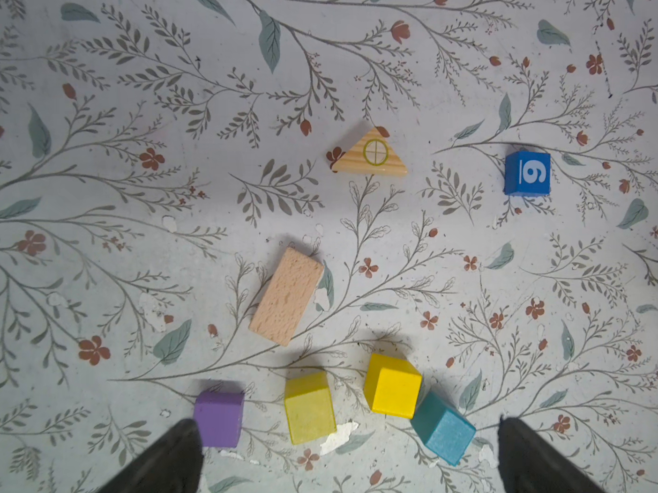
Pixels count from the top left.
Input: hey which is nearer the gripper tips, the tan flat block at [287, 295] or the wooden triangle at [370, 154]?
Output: tan flat block
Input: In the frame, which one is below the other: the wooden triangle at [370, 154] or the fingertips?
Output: the fingertips
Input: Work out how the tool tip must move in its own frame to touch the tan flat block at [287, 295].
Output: left 0.044 m; down 0.033 m; forward 0.125 m
